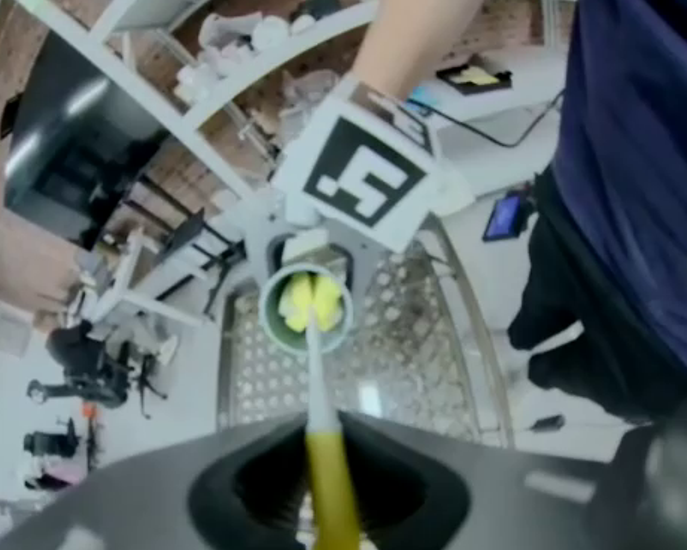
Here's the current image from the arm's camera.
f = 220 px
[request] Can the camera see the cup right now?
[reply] Yep.
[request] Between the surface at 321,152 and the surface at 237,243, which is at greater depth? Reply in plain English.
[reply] In terms of distance to the camera, between the surface at 321,152 and the surface at 237,243 the larger belongs to the surface at 237,243.
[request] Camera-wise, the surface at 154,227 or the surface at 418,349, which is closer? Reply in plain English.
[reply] Of the two, the surface at 154,227 and the surface at 418,349, the one nearest the camera is the surface at 418,349.
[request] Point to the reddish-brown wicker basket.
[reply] No reddish-brown wicker basket in view, so I can't say.
